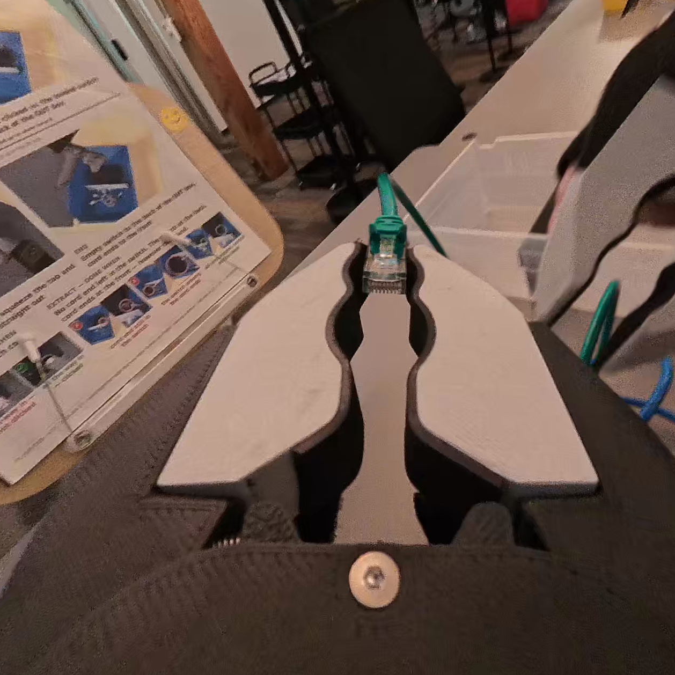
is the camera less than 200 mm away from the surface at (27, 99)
no
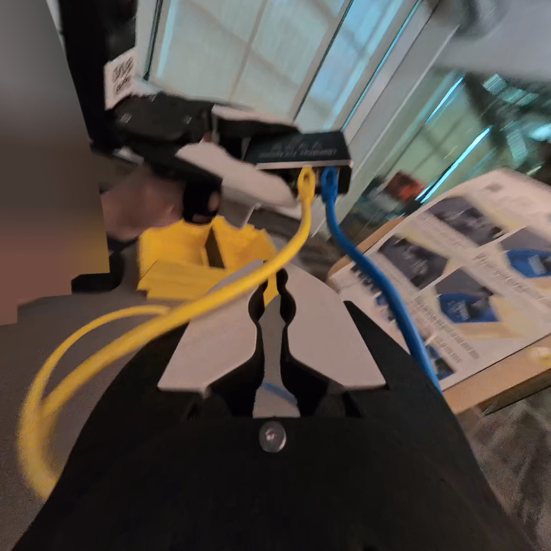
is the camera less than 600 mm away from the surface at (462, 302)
yes
